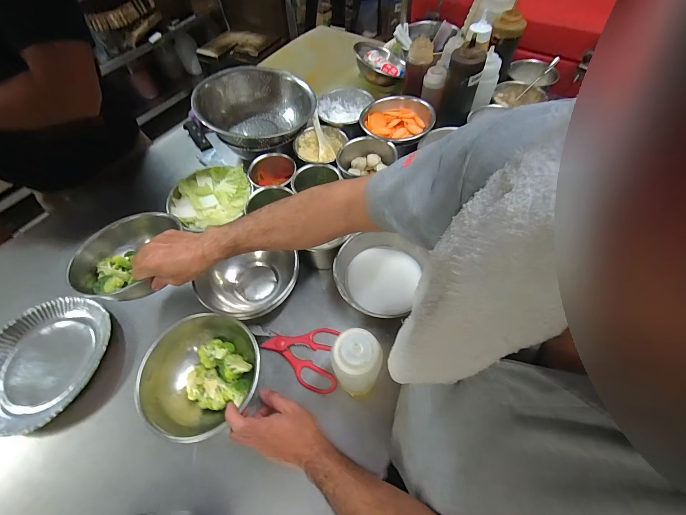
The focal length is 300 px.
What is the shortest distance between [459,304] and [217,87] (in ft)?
2.295

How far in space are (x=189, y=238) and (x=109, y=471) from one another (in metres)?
0.364

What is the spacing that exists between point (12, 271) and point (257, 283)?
21.95 inches

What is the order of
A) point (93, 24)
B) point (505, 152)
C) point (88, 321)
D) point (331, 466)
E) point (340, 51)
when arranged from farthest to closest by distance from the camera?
point (93, 24) > point (340, 51) > point (88, 321) > point (331, 466) > point (505, 152)

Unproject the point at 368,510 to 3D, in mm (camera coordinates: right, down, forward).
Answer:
(27, 266, 314)

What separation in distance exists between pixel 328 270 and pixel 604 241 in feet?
1.526

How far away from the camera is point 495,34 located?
0.643 meters

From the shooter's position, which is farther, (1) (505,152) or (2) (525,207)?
(1) (505,152)

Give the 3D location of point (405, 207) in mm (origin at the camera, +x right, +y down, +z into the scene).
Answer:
(67, -54, 326)

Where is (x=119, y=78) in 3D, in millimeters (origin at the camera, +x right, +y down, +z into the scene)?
(-1347, -1073, 1796)

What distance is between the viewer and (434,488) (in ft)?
0.973

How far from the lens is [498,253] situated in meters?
0.182

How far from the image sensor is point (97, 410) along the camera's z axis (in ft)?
1.591

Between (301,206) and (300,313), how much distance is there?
22.7cm

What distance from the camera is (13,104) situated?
531mm

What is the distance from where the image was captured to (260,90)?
2.417 feet

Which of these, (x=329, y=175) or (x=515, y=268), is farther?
(x=329, y=175)

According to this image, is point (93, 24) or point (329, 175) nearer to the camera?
point (329, 175)

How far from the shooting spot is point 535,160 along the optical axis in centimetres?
19.4

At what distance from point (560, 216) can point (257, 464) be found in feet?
1.612

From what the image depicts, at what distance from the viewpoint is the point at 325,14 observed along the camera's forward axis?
194.6 centimetres

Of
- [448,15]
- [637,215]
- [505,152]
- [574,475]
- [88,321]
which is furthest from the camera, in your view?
[448,15]

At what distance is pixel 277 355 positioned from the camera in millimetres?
515
